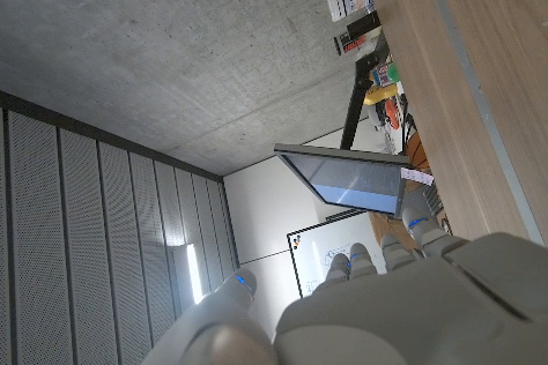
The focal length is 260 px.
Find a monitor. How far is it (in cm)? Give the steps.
Pixel: (352, 178)
Endpoints: (295, 173), (403, 186)
Apparent span = √((403 − 295)² + (186 − 173)²) = 109 px
Actual span ≈ 34.8 cm
Distance = focal length × actual span / apparent span = 260 × 34.8 / 109 = 83.0 cm
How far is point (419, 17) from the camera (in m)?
0.346
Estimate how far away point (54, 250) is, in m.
1.201
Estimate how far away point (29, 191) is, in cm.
117.2
